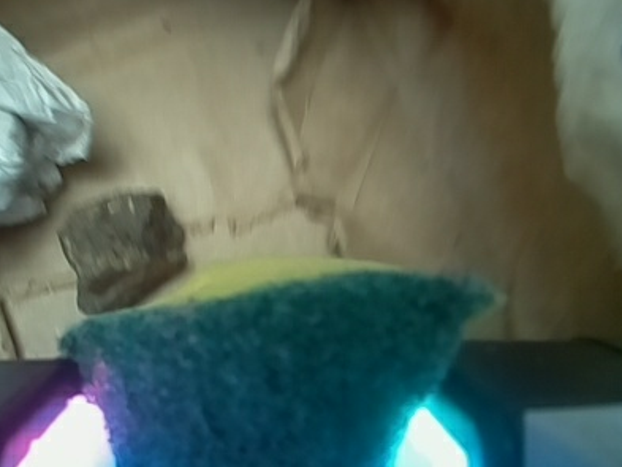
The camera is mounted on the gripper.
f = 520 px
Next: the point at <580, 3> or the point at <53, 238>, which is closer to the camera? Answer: the point at <580, 3>
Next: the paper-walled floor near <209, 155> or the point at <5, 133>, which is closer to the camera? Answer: the point at <5, 133>
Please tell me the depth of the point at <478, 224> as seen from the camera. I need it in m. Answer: 0.188 m
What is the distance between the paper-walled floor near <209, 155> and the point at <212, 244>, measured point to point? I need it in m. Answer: 0.029 m
